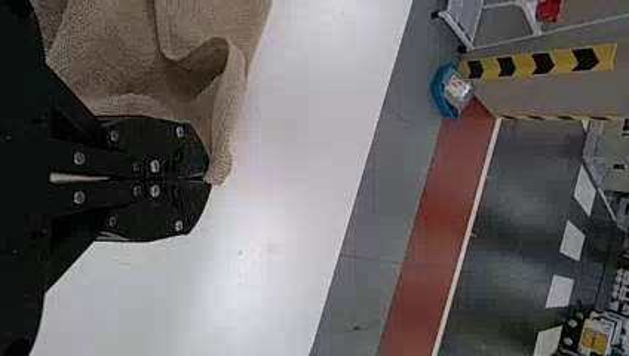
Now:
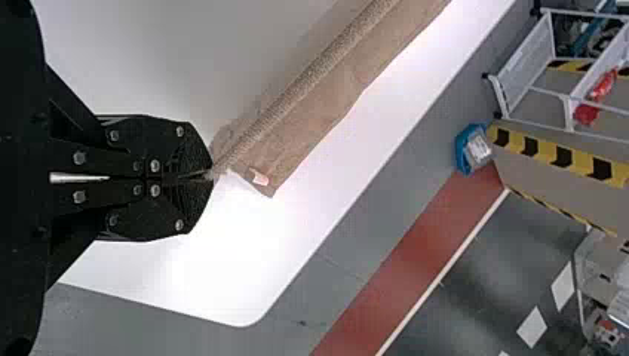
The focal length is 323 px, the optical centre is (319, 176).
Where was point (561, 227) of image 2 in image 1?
[561, 135]
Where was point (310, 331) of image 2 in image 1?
[368, 333]
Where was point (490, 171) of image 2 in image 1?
[476, 106]
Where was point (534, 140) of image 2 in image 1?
[508, 58]
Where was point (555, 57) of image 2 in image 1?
out of view
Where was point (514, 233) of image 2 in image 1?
[521, 159]
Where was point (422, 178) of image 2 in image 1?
[414, 139]
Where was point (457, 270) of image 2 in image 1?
[482, 216]
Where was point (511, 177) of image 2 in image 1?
[498, 105]
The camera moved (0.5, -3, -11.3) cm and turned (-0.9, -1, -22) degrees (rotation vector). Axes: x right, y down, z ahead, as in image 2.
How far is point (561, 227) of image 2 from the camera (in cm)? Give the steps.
Match in image 1: (561, 135)
Lens distortion: small
Corrected for the turn = (561, 135) rotated by (0.9, 1, 22) degrees = (568, 225)
Disparity in x = 568 - 561 = 7 px, too small to triangulate
Estimated depth ≈ 427.9 cm
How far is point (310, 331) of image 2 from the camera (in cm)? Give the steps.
Match in image 1: (368, 333)
Lens distortion: small
Corrected for the turn = (368, 333) rotated by (0.9, 1, 22) degrees = (312, 335)
Disparity in y = 335 - 331 = 4 px, too small to triangulate
Estimated depth ≈ 204.1 cm
